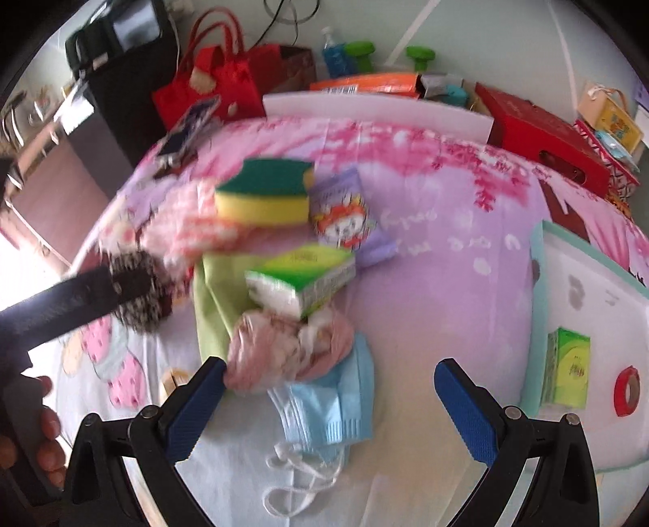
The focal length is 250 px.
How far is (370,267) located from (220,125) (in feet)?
1.415

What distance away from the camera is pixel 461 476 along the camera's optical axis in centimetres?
11.6

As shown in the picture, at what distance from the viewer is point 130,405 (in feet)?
0.508

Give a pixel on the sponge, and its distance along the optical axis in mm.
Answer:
(264,195), 170 mm

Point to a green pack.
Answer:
[568,365]

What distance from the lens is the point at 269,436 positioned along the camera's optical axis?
0.471 feet

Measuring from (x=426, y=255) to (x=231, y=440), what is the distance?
8.36 inches

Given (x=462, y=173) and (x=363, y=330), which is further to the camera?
(x=462, y=173)

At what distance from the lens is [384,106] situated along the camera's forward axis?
1.040 feet

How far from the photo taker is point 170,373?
0.152 meters

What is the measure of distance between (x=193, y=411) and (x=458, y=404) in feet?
0.329

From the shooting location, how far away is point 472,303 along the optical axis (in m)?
0.176

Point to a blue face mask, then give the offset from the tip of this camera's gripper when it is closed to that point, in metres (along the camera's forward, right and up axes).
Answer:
[329, 405], offset (0.000, -0.001, -0.031)

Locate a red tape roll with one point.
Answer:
[627, 389]

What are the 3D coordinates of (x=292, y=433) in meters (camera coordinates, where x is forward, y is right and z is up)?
(0.128, -0.022, -0.087)

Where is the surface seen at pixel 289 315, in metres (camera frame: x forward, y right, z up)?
(0.141, -0.023, -0.017)

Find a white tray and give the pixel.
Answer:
(588, 284)

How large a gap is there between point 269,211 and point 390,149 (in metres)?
0.199

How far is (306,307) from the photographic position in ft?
0.461

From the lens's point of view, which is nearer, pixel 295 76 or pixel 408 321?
pixel 408 321

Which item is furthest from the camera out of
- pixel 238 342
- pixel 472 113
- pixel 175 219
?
pixel 472 113

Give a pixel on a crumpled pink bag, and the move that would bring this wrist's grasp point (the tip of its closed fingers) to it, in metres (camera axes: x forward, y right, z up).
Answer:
(280, 349), offset (-0.011, -0.025, 0.006)

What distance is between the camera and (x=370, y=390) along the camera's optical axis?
13.4 centimetres
